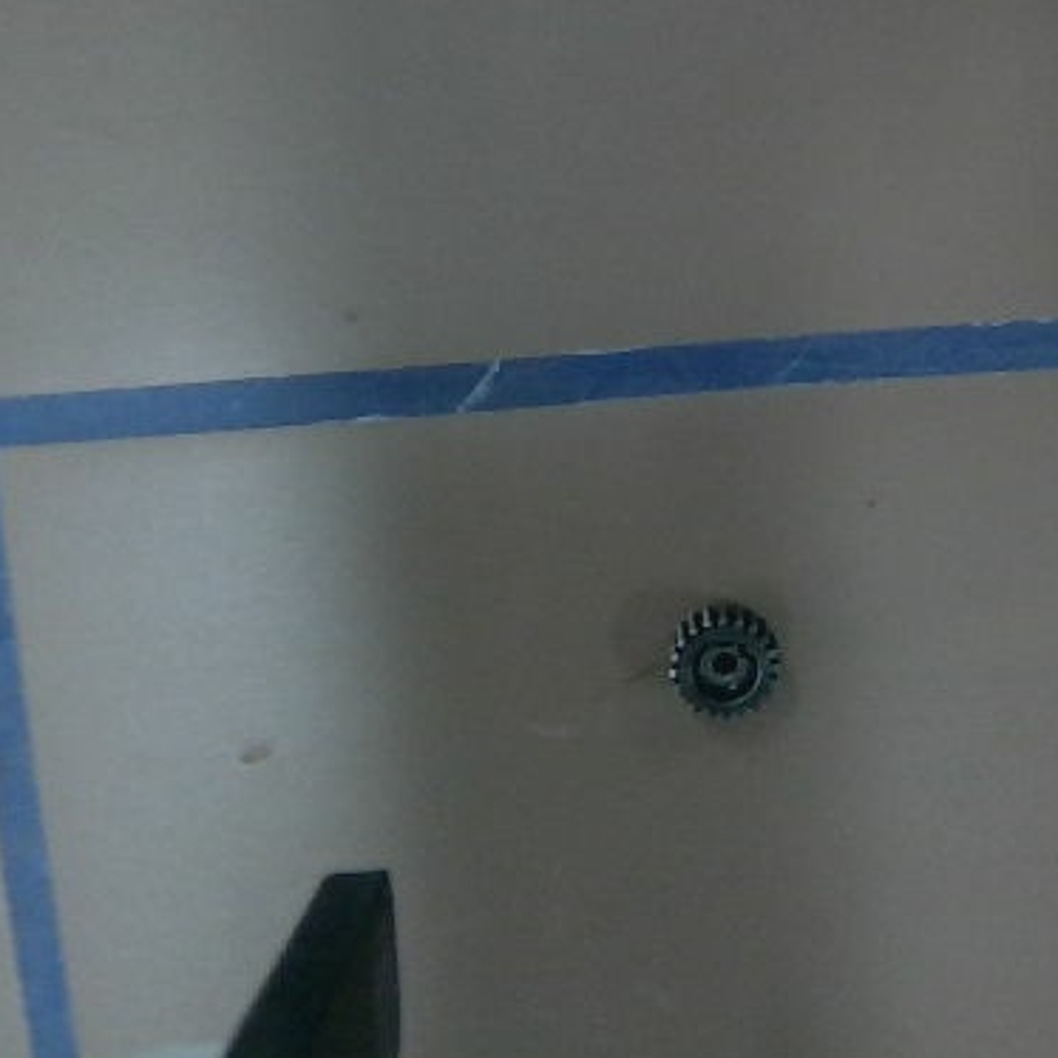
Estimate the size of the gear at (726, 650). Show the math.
Real size ~ 2.2 cm
Edges: (726, 605), (726, 716)
Size in the image = 716 - 605 = 111 px
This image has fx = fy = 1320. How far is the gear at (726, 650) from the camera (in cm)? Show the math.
Distance from the camera = focal length * real size / size in the image = 1320 * 2.2 / 111 = 26.2 cm
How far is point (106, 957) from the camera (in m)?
0.28
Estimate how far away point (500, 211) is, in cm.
25.5
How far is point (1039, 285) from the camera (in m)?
0.26
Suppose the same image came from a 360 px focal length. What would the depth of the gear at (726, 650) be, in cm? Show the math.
Distance from the camera = focal length * real size / size in the image = 360 * 2.2 / 111 = 7.1 cm
